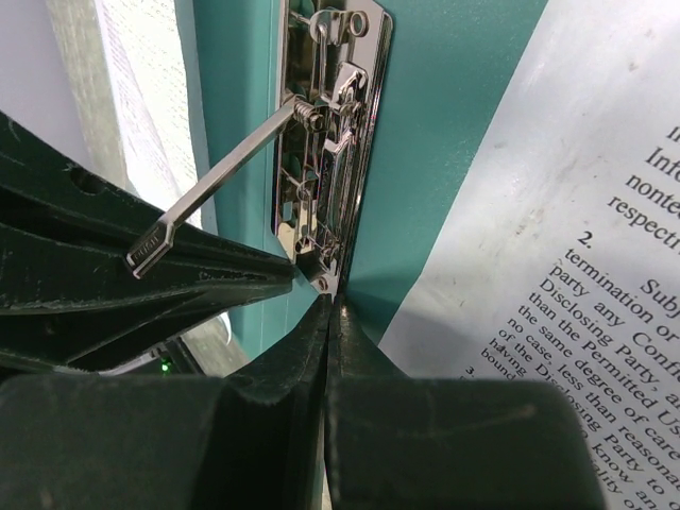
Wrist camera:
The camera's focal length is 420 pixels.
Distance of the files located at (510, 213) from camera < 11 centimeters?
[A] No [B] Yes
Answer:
B
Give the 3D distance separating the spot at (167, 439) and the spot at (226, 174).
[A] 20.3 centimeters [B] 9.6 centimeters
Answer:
B
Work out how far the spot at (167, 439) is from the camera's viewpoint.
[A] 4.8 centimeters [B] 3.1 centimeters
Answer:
B
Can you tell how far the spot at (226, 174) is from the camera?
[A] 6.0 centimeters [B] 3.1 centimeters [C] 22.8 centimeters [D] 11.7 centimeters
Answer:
D
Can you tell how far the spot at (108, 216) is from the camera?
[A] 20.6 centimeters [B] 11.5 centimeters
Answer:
B
